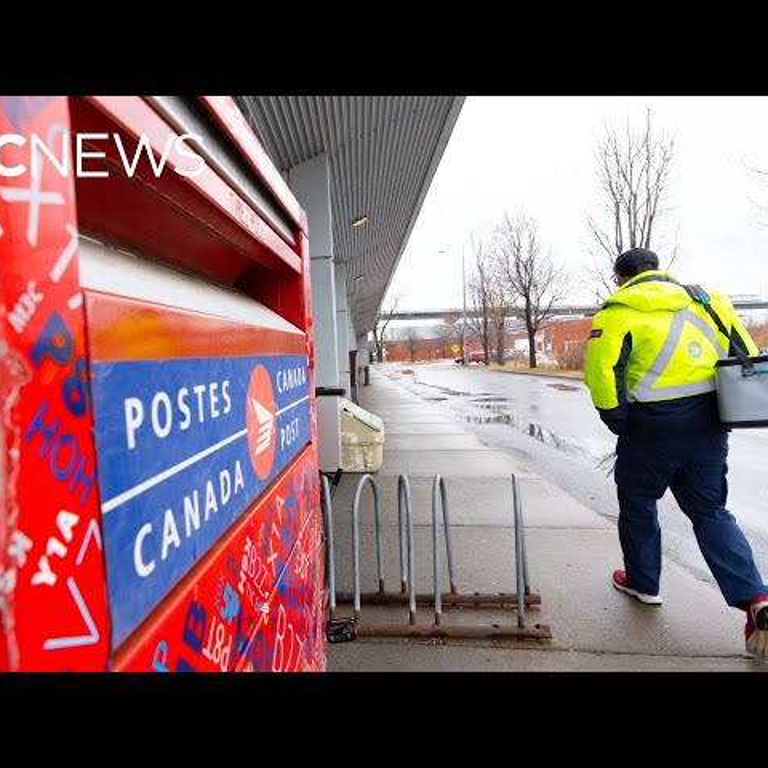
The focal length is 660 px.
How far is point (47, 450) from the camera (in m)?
0.864
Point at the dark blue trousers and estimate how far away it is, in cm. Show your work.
Location: (696, 503)
Edge pixels: (631, 434), (743, 607)
Apparent span = √((743 - 631)² + (607 - 434)²) = 206 px
Actual span ≈ 82.2 cm
Distance = focal length · actual span / apparent span = 660 · 82.2 / 206 = 263.4 cm
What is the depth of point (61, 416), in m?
0.881
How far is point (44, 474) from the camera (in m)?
0.859
